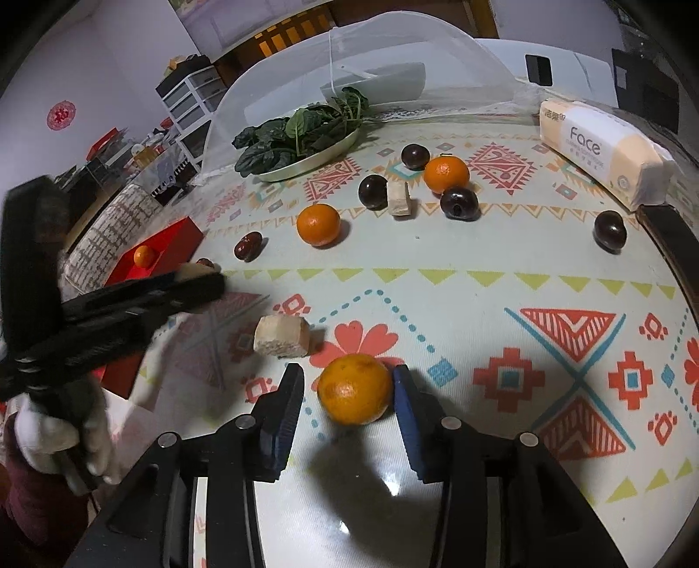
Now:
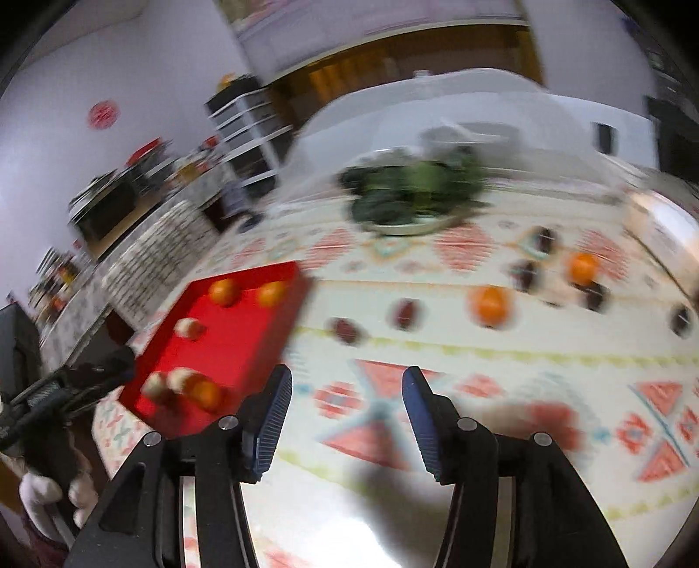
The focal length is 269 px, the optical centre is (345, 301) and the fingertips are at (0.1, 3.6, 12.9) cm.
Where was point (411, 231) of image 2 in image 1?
[288, 174]
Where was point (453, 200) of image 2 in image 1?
[329, 139]
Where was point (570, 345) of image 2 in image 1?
[408, 257]
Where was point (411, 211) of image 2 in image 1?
[290, 157]
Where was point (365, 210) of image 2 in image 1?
[241, 163]
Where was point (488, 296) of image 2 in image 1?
[311, 214]
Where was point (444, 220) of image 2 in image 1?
[319, 158]
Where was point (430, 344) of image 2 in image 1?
[261, 270]
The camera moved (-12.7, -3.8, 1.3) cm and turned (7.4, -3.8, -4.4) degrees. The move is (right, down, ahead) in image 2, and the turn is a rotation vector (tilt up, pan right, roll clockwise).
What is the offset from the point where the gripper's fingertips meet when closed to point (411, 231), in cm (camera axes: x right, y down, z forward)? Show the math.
Match in image 1: (288, 174)
Lens distortion: too large to triangulate
Depth by eye ≈ 32.3 cm
Right of the camera ≈ 8.3 cm
Down from the camera ≈ -8.8 cm
From the fingertips = (right, down, depth) - fingertips = (8.3, -8.8, 32.3) - (0.1, 3.6, 12.9) = (8.2, -12.4, 19.4) cm
Between the fingers? no
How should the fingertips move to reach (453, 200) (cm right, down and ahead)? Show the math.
Match in image 1: (329, 139)
Lens distortion: too large to triangulate
Depth by eye ≈ 29.1 cm
Right of the camera ≈ 13.1 cm
Down from the camera ≈ -12.3 cm
From the fingertips = (right, down, depth) - fingertips = (13.1, -12.3, 29.1) - (0.1, 3.6, 12.9) = (13.0, -15.9, 16.2) cm
Between the fingers? no
